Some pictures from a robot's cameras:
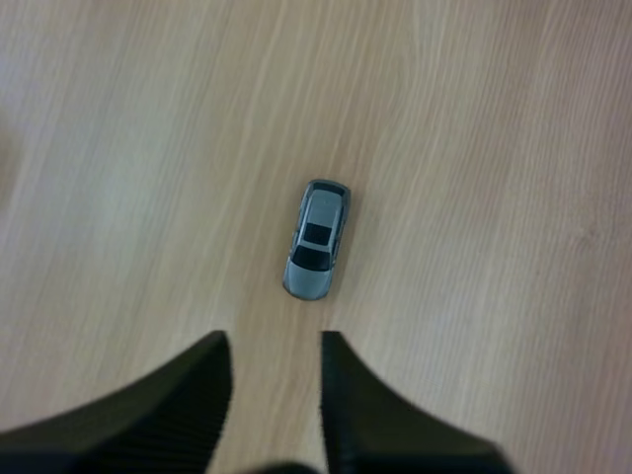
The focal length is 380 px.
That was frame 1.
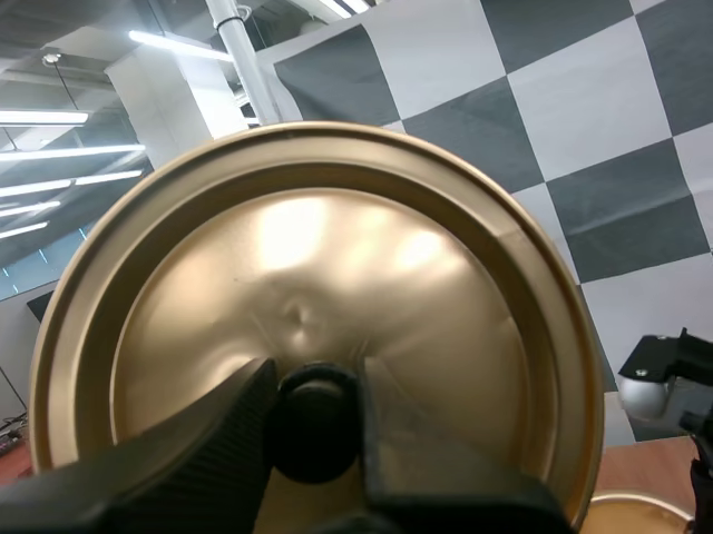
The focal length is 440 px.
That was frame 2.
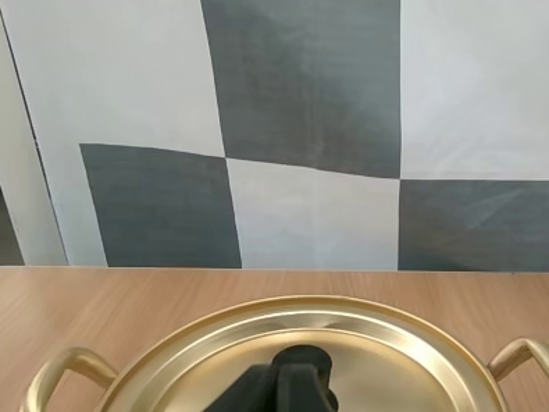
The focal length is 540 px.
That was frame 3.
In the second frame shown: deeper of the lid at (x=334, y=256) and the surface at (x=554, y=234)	surface at (x=554, y=234)
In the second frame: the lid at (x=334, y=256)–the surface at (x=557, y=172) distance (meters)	0.525
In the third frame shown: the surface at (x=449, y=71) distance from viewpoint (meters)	0.416
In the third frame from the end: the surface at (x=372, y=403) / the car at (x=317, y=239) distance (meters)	0.141
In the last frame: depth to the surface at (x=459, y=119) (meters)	0.422
